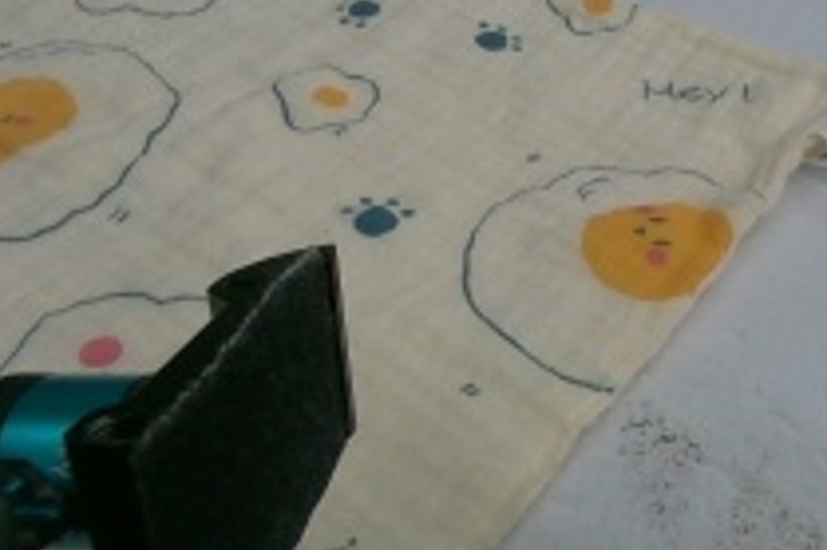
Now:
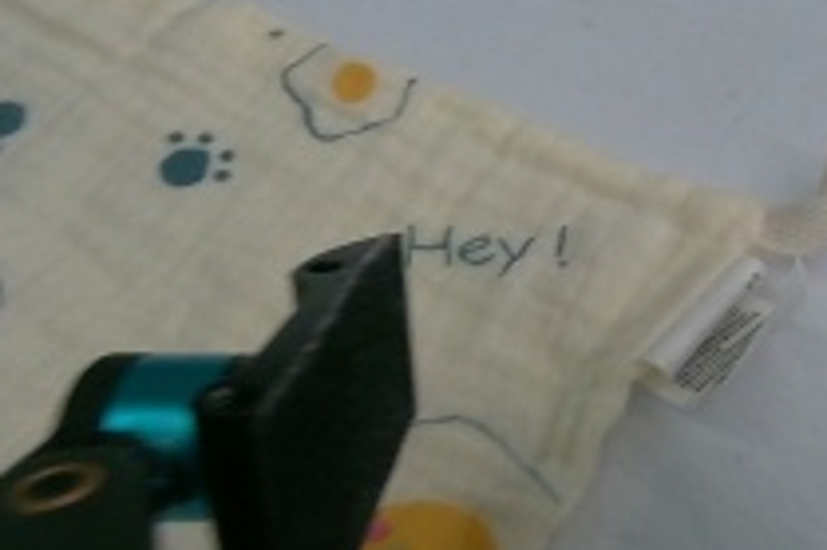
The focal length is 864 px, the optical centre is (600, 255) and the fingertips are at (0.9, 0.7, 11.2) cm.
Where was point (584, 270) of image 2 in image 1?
[763, 104]
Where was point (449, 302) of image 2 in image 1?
[677, 117]
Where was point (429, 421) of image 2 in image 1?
[675, 173]
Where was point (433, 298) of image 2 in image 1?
[665, 115]
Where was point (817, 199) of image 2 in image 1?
out of view
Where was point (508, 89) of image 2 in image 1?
[699, 14]
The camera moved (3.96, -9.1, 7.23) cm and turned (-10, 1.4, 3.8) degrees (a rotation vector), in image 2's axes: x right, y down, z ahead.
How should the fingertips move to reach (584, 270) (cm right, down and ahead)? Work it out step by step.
Match in image 1: (763, 104)
Lens distortion: small
With the camera's turn undone = (763, 104) rotated by (10, -1.4, -3.8) degrees = (733, -67)
Parallax in y = -67 - 270 = -337 px
Pixels from centre = -67 - 255 = -322 px
Depth = (focal length × move down - pixels from centre × move ahead) / parallax = (864 × (-9.1) - (-322) × 7.23) / (-337) = (-7862.4 - (-2328.06)) / (-337) = -5534.34 / (-337) = 16.4 cm
Right of the camera = (x - centre x) × depth / focal length = (584 - 600) × 16.4 / 864 = -0.3 cm
Down from the camera = (y - centre y) × depth / focal length = (270 - 255) × 16.4 / 864 = 0.3 cm
From the fingertips = (right, down, depth) - fingertips = (-0.3, 0.3, 16.4) - (0.9, 0.7, 11.2) = (-1.2, -0.4, 5.2) cm
Between the fingers? no
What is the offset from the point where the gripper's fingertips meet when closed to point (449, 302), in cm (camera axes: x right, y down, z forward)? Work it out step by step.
Match in image 1: (677, 117)
Lens distortion: small
With the camera's turn undone = (677, 117) rotated by (10, -1.4, -3.8) degrees = (644, -48)
Parallax in y = -48 - 302 = -350 px
Pixels from centre = -48 - 255 = -303 px
Depth = (focal length × move down - pixels from centre × move ahead) / parallax = (864 × (-9.1) - (-303) × 7.23) / (-350) = (-7862.4 - (-2190.69)) / (-350) = -5671.71 / (-350) = 16.2 cm
Right of the camera = (x - centre x) × depth / focal length = (449 - 600) × 16.2 / 864 = -2.8 cm
Down from the camera = (y - centre y) × depth / focal length = (302 - 255) × 16.2 / 864 = 0.9 cm
From the fingertips = (right, down, depth) - fingertips = (-2.8, 0.9, 16.2) - (0.9, 0.7, 11.2) = (-3.7, 0.2, 5.0) cm
Between the fingers? no
